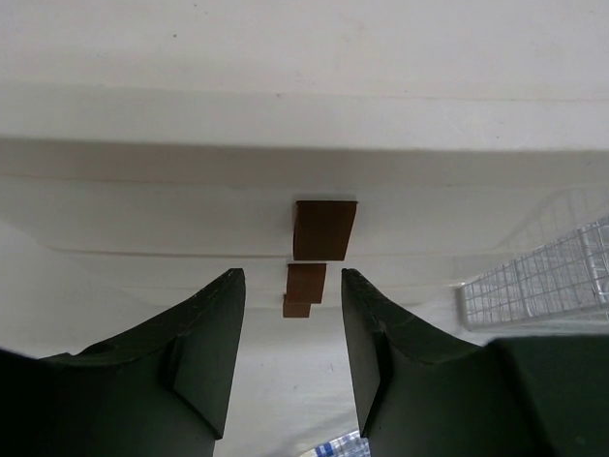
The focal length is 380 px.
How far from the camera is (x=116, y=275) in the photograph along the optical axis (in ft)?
0.729

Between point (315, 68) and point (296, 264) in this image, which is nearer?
point (315, 68)

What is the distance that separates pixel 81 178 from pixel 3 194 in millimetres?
33

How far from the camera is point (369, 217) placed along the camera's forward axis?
0.453 feet

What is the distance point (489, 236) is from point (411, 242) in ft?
0.113

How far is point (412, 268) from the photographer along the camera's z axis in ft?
0.704

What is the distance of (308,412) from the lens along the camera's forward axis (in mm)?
300

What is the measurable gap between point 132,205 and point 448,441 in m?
0.114

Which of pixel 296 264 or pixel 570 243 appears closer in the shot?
pixel 296 264

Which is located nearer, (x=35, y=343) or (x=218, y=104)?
(x=218, y=104)

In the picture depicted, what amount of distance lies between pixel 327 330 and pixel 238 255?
17.0 centimetres

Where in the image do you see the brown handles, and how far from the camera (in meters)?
(325, 229), 0.136 meters

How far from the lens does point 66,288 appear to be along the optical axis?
319mm

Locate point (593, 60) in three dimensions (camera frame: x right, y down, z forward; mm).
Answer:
(93, -54, 122)

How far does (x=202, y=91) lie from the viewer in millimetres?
97

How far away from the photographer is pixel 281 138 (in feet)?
0.309

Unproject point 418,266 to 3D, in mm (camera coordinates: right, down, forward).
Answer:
(64, 22, 213)

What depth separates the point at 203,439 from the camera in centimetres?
9.2
